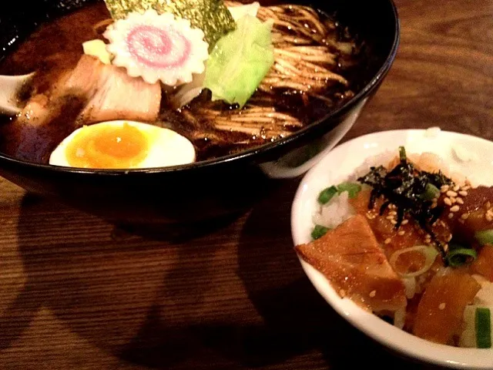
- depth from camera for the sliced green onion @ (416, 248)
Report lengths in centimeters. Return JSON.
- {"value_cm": 25.4}
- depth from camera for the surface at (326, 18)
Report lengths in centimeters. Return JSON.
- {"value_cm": 34.1}
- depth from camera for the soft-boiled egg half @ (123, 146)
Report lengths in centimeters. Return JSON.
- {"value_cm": 26.9}
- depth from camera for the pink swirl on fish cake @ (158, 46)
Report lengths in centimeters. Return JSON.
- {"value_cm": 30.1}
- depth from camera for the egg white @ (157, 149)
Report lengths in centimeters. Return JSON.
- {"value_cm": 26.9}
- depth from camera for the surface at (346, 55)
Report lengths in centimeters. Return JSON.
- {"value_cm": 31.8}
